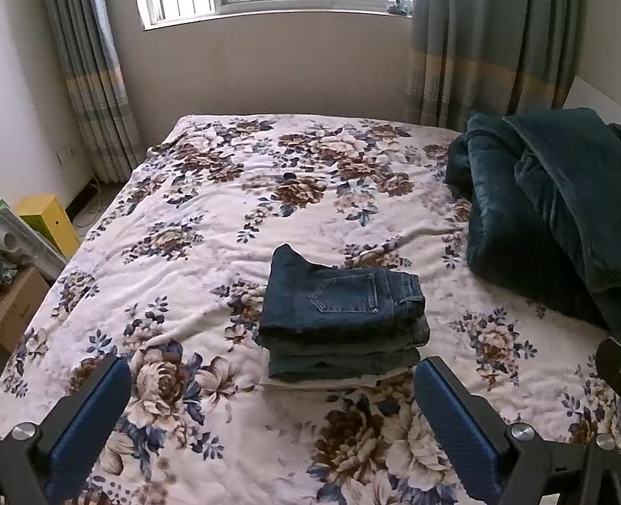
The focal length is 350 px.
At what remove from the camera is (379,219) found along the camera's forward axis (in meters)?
1.051

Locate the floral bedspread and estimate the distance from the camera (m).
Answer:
(245,224), 1.030 m

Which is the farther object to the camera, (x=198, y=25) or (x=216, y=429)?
(x=198, y=25)

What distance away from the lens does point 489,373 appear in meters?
0.697

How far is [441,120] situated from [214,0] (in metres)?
1.372

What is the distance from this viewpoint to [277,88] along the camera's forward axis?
1.730 meters

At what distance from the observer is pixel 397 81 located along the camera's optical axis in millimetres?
1610

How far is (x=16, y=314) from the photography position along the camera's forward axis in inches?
44.35

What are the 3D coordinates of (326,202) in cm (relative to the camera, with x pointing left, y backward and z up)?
(-5.4, -110.9, 16.2)

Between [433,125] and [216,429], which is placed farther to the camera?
[433,125]

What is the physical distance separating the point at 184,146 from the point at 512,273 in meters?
1.346

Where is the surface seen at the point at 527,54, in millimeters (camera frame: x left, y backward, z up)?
(-1108, -1248, 961)

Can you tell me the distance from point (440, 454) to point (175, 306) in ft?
2.288

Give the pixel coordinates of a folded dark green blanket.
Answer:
(572, 218)

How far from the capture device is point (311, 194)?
113.8 cm

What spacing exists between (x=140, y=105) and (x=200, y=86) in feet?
1.497

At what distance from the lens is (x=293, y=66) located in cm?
163.0

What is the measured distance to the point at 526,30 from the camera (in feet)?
3.877
